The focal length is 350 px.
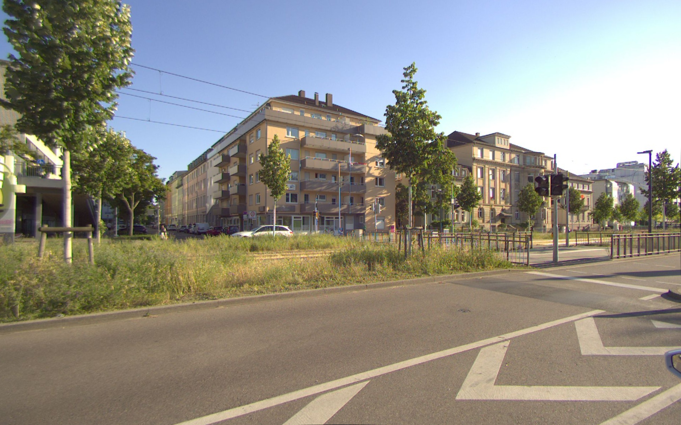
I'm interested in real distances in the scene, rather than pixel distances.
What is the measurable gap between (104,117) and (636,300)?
423 inches

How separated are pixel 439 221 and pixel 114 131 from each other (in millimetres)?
46436

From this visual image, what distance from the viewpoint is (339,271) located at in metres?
8.86

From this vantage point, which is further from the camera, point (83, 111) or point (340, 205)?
point (340, 205)

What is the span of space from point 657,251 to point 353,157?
3812cm

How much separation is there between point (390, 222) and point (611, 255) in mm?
38068

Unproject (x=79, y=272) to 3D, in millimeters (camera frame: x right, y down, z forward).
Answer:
(-4487, 939, 5958)

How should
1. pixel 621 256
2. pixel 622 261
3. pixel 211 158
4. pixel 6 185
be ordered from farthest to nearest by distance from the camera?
1. pixel 211 158
2. pixel 6 185
3. pixel 621 256
4. pixel 622 261

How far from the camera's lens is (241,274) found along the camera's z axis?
318 inches

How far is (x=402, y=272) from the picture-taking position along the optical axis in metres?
8.84

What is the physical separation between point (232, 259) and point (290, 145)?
37.5m

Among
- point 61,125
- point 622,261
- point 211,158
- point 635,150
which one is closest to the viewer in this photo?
point 61,125

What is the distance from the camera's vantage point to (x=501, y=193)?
7088 cm

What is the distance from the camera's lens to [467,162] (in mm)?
65439

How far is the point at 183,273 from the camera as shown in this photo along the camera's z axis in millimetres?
6797

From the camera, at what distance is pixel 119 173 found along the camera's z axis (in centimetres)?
1717

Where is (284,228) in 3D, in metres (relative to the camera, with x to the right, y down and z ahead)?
(-4.50, 0.99, 26.78)

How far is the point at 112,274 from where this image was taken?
19.8ft

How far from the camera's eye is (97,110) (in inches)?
266

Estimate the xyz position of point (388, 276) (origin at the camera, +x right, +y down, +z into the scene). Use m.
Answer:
(1.07, 1.37, 8.09)

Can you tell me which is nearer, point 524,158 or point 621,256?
point 621,256

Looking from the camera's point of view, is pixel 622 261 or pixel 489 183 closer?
pixel 622 261

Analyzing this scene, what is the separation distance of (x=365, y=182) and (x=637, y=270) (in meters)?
40.3
